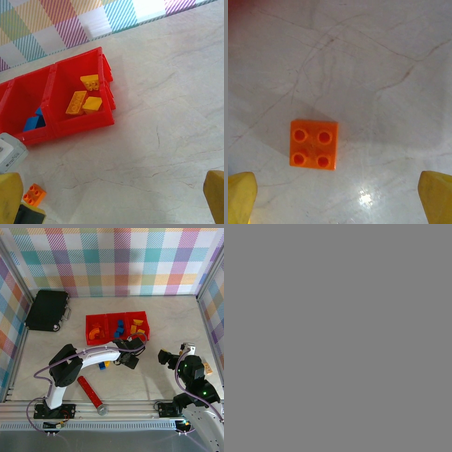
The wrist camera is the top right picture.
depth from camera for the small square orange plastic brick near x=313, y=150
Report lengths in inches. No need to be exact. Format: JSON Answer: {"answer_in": 5}
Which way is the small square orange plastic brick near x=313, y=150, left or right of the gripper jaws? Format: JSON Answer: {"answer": "left"}
